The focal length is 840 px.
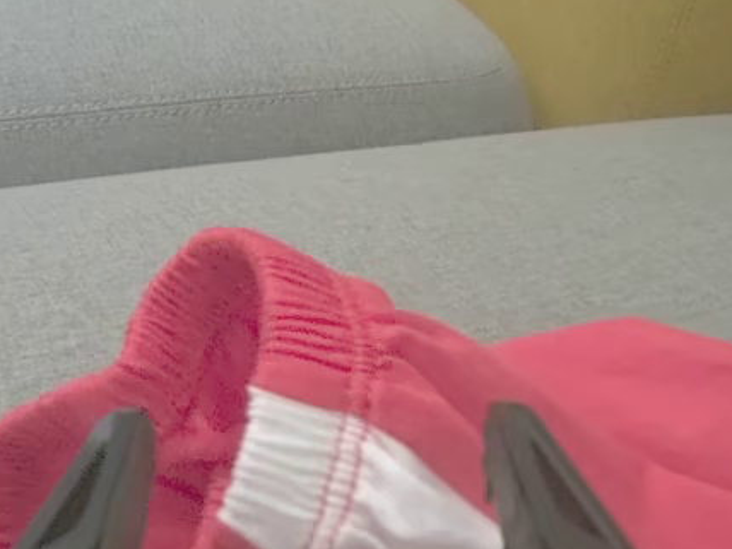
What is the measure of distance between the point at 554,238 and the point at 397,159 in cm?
8.5

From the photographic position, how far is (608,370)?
19.6 centimetres

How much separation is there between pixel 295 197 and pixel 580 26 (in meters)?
0.39

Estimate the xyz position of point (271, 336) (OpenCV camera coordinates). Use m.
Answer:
(-0.015, 0.010, 0.129)

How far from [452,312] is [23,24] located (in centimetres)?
34.0

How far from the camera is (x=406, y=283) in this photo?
285 mm

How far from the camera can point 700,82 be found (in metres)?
0.62

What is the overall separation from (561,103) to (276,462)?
59.3 centimetres

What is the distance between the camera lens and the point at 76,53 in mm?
474

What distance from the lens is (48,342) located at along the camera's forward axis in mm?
239

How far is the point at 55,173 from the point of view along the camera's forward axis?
1.493ft

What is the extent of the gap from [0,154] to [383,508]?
390 mm

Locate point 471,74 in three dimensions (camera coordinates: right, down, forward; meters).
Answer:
(0.071, -0.134, 0.591)

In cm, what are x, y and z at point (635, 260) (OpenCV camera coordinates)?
(10.0, -0.4, 32.0)

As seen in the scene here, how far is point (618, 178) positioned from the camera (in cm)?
38.7

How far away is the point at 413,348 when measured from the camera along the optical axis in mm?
132

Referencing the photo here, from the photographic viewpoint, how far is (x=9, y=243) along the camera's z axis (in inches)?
11.35
